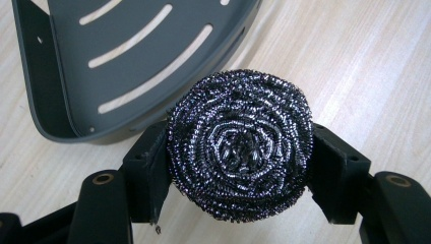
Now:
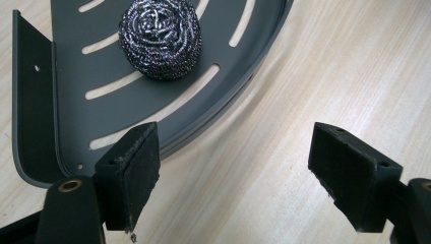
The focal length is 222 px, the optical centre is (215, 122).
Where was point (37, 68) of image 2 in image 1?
[39, 40]
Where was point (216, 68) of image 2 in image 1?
[209, 28]
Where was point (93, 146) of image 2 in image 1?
[101, 110]
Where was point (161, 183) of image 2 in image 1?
hidden
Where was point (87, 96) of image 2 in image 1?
[90, 64]
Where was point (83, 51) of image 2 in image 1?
[81, 22]
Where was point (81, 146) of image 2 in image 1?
[90, 111]
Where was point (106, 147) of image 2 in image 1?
[114, 112]
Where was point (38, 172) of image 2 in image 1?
[55, 131]
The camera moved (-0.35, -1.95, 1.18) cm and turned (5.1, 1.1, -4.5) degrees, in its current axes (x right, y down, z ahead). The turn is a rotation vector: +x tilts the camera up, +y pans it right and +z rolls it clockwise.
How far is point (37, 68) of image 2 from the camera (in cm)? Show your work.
In image 1: (39, 40)
Lens distortion: small
Corrected for the turn = (39, 40) rotated by (-5.1, -1.1, 4.5) degrees = (44, 47)
Disparity in y = 47 - 68 = -21 px
Pixels from centre = 47 - 122 = -75 px
Depth = (focal length · move down - pixels from centre · move ahead) / disparity = (222 · (-1.95) - (-75) · 1.18) / (-21) = (-432.9 - (-88.5)) / (-21) = -344.4 / (-21) = 16.4 cm
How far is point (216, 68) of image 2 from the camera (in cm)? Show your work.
In image 1: (209, 28)
Lens distortion: small
Corrected for the turn = (209, 28) rotated by (-5.1, -1.1, 4.5) degrees = (211, 50)
Disparity in y = 50 - 68 = -18 px
Pixels from centre = 50 - 122 = -72 px
Depth = (focal length · move down - pixels from centre · move ahead) / disparity = (222 · (-1.95) - (-72) · 1.18) / (-18) = (-432.9 - (-84.96)) / (-18) = -347.94 / (-18) = 19.3 cm
